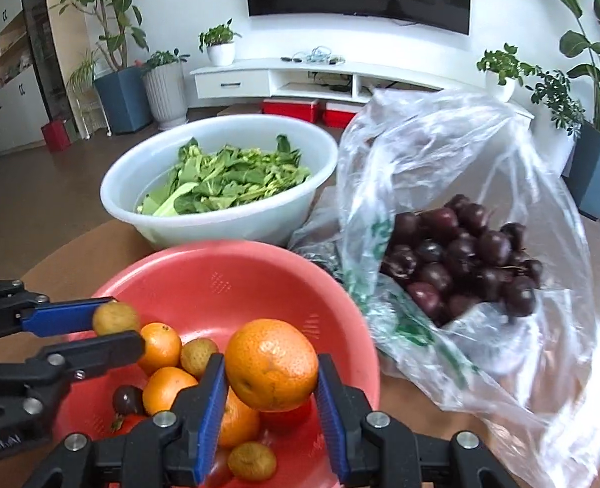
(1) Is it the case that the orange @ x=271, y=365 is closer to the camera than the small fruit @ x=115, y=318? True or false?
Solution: true
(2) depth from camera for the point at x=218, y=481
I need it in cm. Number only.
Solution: 13.1
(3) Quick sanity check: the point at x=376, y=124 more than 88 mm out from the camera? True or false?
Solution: true
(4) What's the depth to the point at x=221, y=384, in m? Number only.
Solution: 0.094
